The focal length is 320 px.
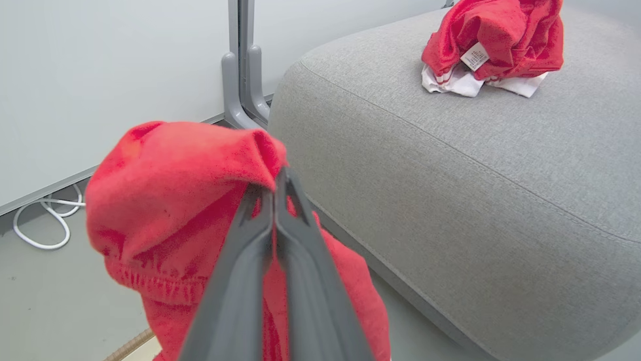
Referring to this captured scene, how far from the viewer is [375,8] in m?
1.045

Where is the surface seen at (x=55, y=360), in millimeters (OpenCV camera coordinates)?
(-395, 273, 441)

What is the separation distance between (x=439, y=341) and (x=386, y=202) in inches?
10.85

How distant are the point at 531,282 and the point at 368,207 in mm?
202

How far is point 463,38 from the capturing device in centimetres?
40.9

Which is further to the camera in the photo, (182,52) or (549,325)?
(182,52)

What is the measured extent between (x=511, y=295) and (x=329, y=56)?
40.7cm

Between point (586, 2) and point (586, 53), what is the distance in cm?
74.7

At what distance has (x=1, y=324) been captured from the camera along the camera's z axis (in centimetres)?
45.3

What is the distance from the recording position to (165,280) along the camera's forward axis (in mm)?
110

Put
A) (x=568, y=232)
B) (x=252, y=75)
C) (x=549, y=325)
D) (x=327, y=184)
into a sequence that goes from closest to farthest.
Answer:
(x=568, y=232), (x=549, y=325), (x=327, y=184), (x=252, y=75)

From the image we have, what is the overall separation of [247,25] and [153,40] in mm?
235

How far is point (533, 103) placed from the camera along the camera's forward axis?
0.427 m

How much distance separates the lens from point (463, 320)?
1.460 feet

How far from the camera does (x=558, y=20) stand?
40.4 cm

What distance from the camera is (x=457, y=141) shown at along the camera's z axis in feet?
1.271

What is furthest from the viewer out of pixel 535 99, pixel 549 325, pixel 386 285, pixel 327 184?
pixel 386 285

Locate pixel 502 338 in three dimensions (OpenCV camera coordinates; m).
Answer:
(0.217, 0.188, 0.416)

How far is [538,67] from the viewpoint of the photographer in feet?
1.347

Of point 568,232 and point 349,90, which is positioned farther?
point 349,90

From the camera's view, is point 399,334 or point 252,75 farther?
point 252,75

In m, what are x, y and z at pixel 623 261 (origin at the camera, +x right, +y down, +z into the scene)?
(0.278, 0.074, 0.319)

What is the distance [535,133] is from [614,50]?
445 mm
